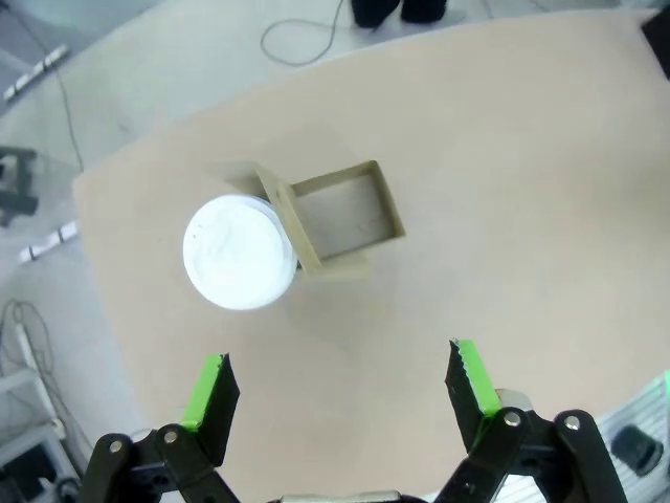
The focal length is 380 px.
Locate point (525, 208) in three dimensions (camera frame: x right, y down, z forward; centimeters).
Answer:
(24.5, -6.3, 44.5)

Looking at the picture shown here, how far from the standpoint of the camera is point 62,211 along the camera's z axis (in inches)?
56.70

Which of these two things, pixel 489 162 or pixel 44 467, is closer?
pixel 489 162

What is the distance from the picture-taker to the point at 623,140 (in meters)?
0.433

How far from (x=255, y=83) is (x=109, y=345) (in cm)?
126.6

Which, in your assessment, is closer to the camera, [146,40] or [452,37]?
[452,37]

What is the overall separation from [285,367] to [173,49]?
1538mm

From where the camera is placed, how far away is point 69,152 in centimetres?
143.4

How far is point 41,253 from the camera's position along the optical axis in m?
1.451

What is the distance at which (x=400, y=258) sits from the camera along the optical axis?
45.5cm

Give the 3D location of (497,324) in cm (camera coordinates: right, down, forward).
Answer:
(20.8, 8.6, 44.9)

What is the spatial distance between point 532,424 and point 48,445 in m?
2.432

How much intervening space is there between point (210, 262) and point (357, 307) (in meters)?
0.229

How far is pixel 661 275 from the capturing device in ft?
1.417

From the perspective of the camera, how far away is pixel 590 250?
1.443 feet

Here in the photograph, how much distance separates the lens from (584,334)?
44.2 cm

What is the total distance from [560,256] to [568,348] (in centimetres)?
12.9

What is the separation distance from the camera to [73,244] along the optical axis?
1437 millimetres

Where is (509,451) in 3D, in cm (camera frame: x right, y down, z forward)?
(4.2, 4.7, 7.7)

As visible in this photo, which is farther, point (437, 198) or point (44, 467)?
point (44, 467)

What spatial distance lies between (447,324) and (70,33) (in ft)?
7.432
